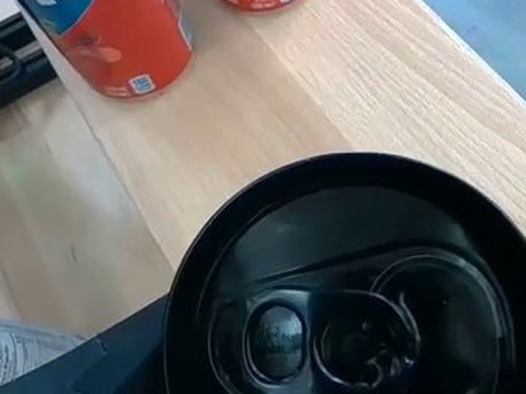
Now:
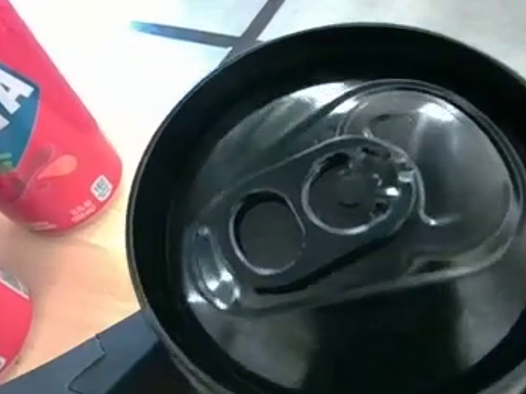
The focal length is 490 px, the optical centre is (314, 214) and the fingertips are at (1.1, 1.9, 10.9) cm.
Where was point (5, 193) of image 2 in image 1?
out of view
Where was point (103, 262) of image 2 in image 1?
[256, 54]
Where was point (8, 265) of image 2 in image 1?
[189, 15]
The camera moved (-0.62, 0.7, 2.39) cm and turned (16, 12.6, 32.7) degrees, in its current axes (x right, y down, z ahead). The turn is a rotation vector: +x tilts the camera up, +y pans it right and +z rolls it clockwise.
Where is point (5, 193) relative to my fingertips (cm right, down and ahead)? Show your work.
In image 1: out of view, so can't triangulate
Depth by eye ≈ 22.1 cm
Right of the camera ≈ -14.1 cm
Down from the camera ≈ -1.0 cm
From the fingertips = (right, down, depth) - fingertips = (-14.1, -1.0, 22.1) - (1.1, 1.9, 10.9) = (-15.2, -2.9, 11.2) cm
Between the fingers? no
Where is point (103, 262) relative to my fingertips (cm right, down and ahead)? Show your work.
In image 1: (256, 54)
Lens distortion: small, but the shift is too small to rely on once the turn is undone
Depth by eye ≈ 24.3 cm
Right of the camera = (x - centre x) · depth / focal length = (103 - 314) · 24.3 / 490 = -10.5 cm
Down from the camera = (y - centre y) · depth / focal length = (262 - 214) · 24.3 / 490 = 2.4 cm
From the fingertips = (right, down, depth) - fingertips = (-10.5, 2.4, 24.3) - (1.1, 1.9, 10.9) = (-11.6, 0.5, 13.4) cm
Between the fingers? no
